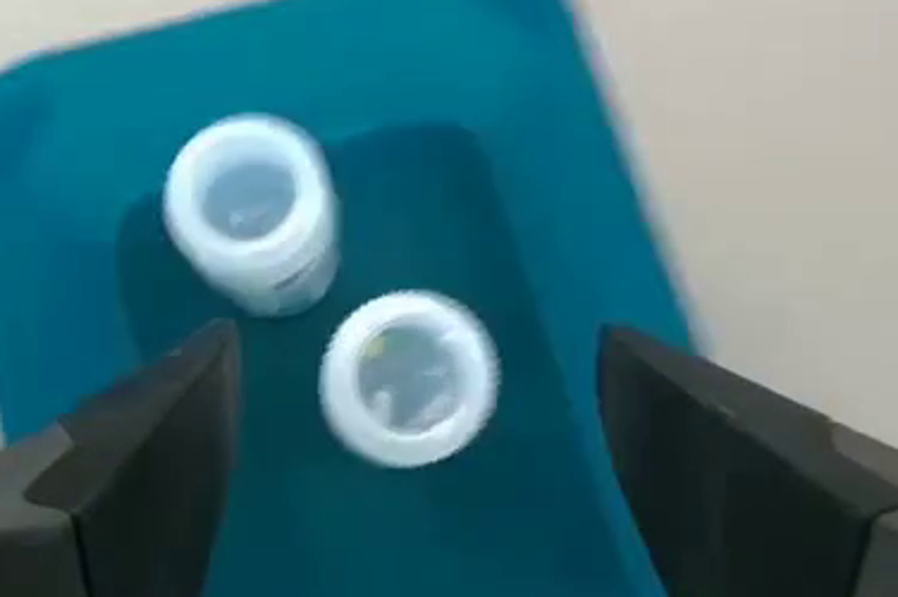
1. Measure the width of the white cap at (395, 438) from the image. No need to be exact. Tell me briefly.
That'd be about 3 centimeters.
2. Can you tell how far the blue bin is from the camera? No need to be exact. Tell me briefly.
About 19 centimeters from the camera.
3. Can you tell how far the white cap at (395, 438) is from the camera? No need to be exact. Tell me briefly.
The white cap at (395, 438) sits about 14 centimeters away.
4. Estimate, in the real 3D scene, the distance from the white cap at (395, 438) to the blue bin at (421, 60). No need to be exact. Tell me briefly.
I get 10 centimeters.
